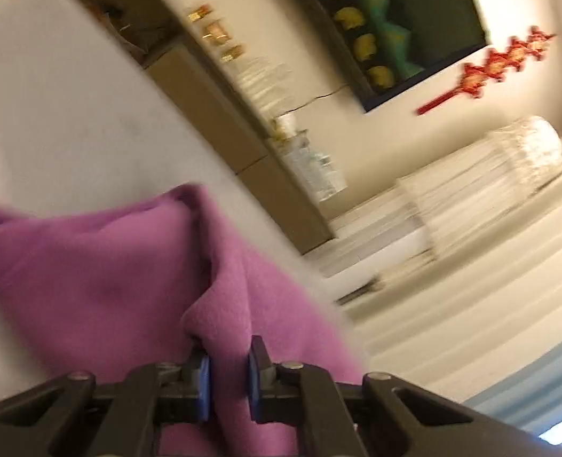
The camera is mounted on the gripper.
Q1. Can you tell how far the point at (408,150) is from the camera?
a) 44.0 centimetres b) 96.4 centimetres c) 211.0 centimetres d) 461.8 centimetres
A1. c) 211.0 centimetres

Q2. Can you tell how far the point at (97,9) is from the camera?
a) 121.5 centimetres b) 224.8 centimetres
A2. a) 121.5 centimetres

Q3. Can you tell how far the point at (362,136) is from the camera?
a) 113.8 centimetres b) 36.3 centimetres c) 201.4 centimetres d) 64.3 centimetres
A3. c) 201.4 centimetres

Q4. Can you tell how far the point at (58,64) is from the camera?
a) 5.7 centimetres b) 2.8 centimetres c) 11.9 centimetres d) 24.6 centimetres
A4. d) 24.6 centimetres

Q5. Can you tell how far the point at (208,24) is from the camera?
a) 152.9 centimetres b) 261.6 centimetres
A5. a) 152.9 centimetres

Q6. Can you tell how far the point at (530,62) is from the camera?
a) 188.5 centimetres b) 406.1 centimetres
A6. a) 188.5 centimetres

